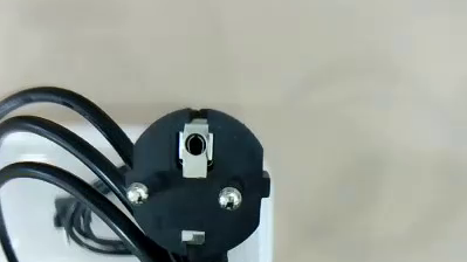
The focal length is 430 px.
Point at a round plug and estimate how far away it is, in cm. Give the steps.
Pixel: (198, 178)
Edge pixels: (131, 210), (242, 242)
Span in pixels = √((242 - 131)² + (242 - 210)²) = 116 px
Real span ≈ 3.0 cm
Distance = focal length · real span / span in pixels = 430 · 3.0 / 116 = 11.1 cm
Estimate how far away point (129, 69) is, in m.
0.360
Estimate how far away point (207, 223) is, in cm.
10.9
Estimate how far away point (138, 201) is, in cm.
10.7
